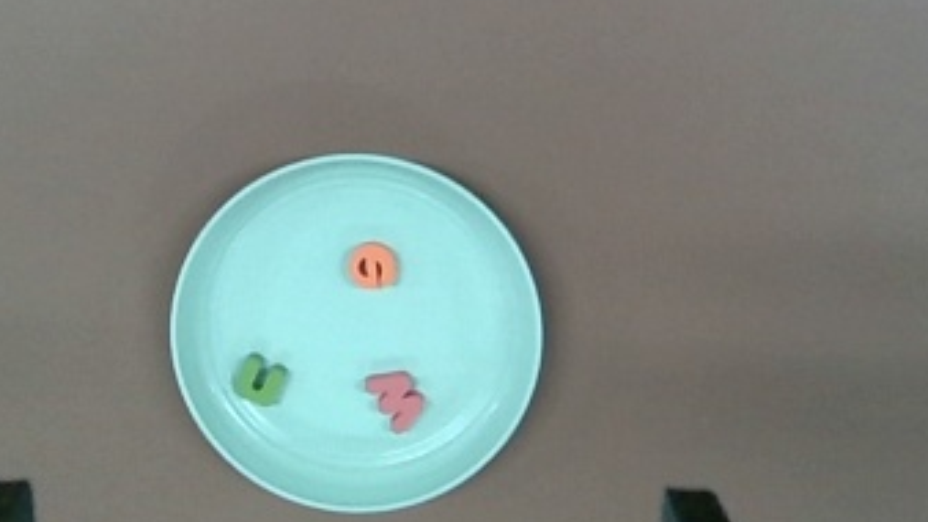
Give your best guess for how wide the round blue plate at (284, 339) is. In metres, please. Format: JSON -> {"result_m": 0.198}
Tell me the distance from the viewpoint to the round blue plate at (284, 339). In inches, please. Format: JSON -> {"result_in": 23.1}
